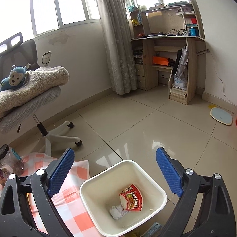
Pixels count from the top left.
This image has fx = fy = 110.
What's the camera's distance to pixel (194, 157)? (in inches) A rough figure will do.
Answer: 23 in
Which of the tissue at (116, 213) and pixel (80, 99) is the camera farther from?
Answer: Pixel (80, 99)
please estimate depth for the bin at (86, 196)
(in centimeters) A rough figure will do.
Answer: 31 cm
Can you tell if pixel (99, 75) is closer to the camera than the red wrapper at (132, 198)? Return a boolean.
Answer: False
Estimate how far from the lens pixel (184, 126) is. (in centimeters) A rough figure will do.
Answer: 82 cm
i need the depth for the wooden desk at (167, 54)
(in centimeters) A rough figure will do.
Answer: 122 cm
